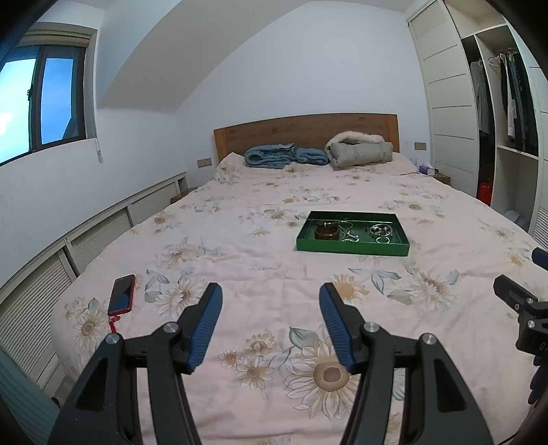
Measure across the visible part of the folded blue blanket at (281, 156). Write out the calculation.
Real size ≈ 67.0 cm
Endpoints: (244, 158), (326, 154)
Size in pixels = sqrt((326 - 244)^2 + (158 - 154)^2) = 82 px
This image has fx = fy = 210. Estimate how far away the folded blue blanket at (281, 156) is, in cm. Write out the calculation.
Depth = focal length * real size / size in pixels = 210 * 67.0 / 82 = 171.6 cm
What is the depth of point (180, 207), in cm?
107.5
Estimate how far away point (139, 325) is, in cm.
36.1
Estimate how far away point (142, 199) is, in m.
1.543
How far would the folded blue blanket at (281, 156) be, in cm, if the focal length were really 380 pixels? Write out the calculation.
Depth = focal length * real size / size in pixels = 380 * 67.0 / 82 = 310.5 cm
